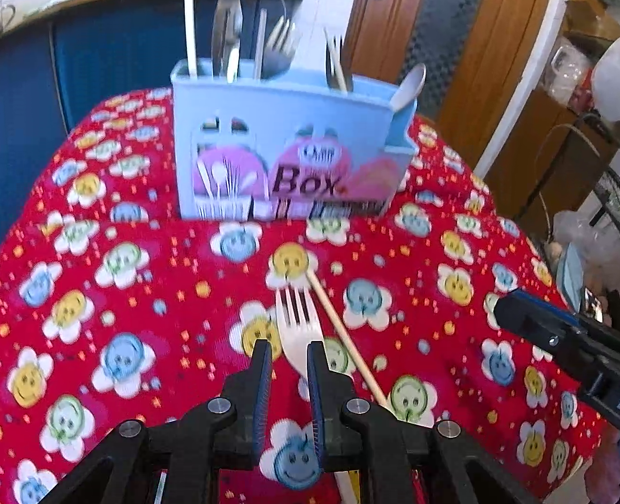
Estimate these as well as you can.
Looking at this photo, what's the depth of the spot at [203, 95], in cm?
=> 15.0 centimeters
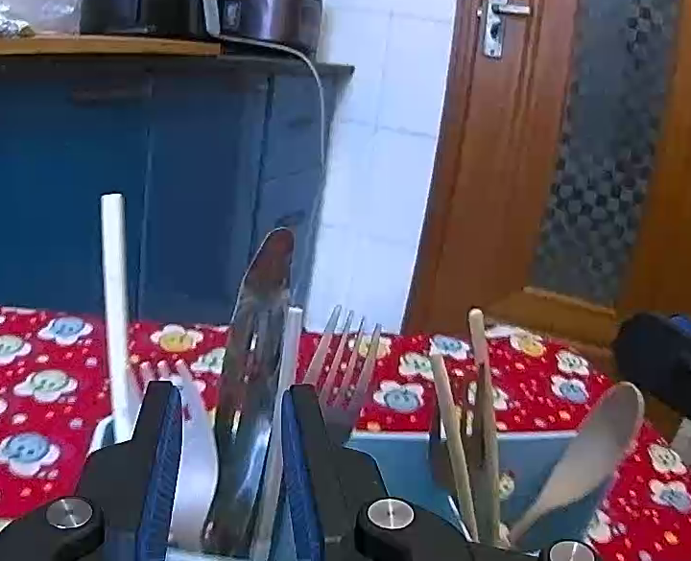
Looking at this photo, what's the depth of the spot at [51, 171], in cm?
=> 67.6 centimeters
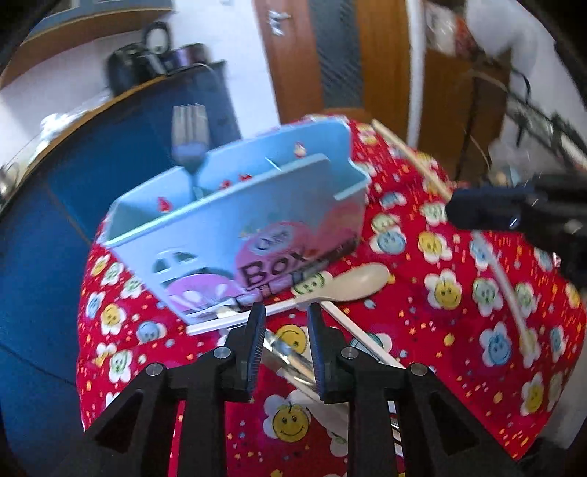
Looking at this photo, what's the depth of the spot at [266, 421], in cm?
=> 12.6 centimeters
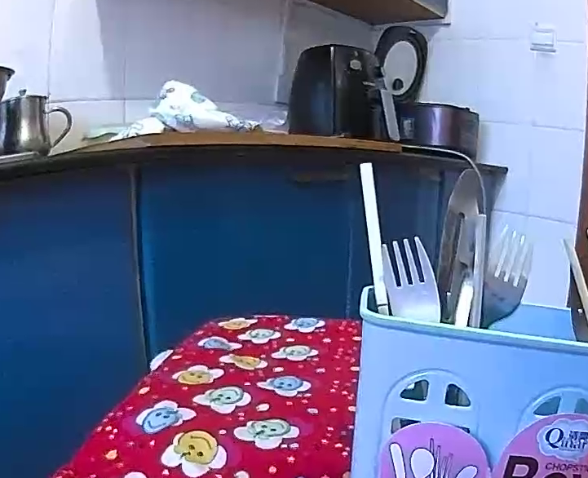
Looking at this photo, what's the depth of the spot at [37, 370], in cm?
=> 56.5 centimeters
